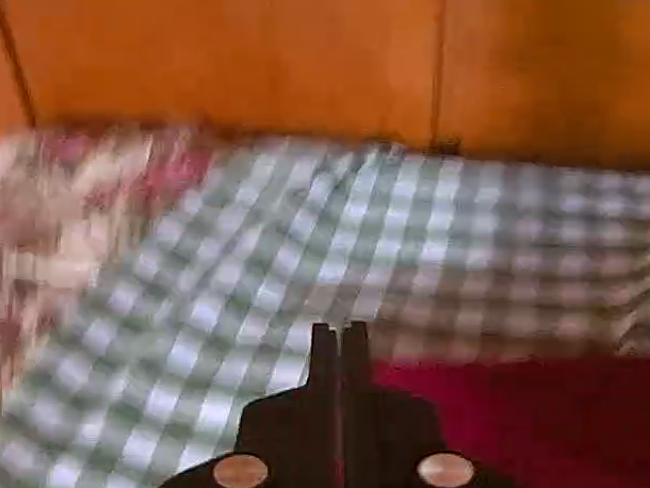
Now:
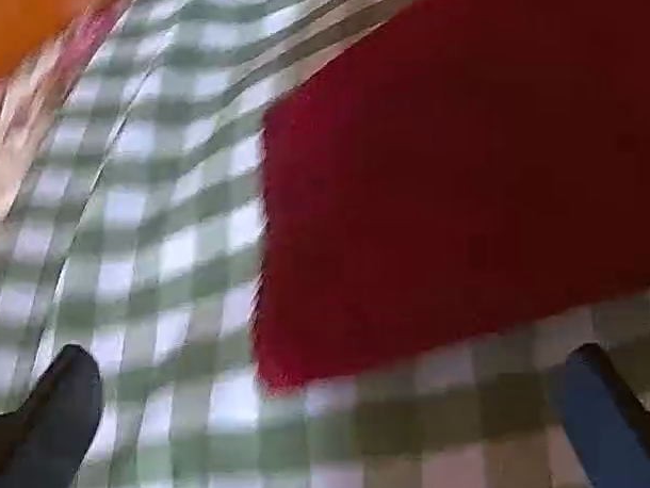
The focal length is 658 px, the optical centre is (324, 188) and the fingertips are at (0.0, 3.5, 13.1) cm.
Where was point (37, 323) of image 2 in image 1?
[87, 397]
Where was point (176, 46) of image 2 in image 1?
[256, 251]
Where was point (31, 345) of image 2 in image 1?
[76, 412]
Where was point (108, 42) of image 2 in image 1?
[197, 193]
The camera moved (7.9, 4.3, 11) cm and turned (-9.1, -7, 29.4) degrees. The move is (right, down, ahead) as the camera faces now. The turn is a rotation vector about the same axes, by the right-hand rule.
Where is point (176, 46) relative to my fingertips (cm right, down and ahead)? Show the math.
Match in image 1: (256, 251)
Lens distortion: small
Corrected for the turn = (256, 251) rotated by (9.1, 7, -29.4) degrees = (347, 156)
Shift in x = 347 − 176 = 171 px
Pixels from centre = 347 − 324 = 23 px
Depth = (focal length × move right − pixels from centre × move ahead) ÷ shift = (658 × 7.9 − 23 × 11) ÷ 171 = (5198.2 − 253) ÷ 171 = 4945.2 ÷ 171 = 28.9 cm
Right of the camera ≈ -6.7 cm
Down from the camera ≈ -6.5 cm
Offset = (right, down, depth) − fingertips = (-6.7, -6.5, 28.9) − (0.0, 3.5, 13.1) = (-6.7, -10.0, 15.8) cm
If I closed now, would that point be between the fingertips? no
